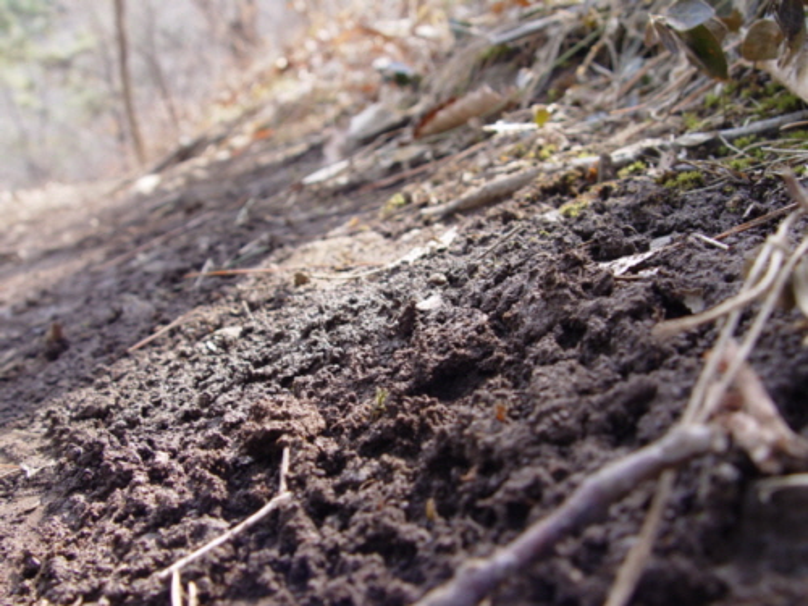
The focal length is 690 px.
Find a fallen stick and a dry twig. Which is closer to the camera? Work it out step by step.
Fallen stick: at (238, 527), depth ~ 24.4 cm
Dry twig: at (485, 194), depth ~ 42.1 cm
Comparison: 24.4 < 42.1
Closer to the camera: fallen stick
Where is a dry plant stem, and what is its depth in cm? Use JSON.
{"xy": [747, 290], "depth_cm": 21.4}
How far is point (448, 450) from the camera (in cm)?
23.7
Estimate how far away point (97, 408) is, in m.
0.341
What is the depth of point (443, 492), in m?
0.226
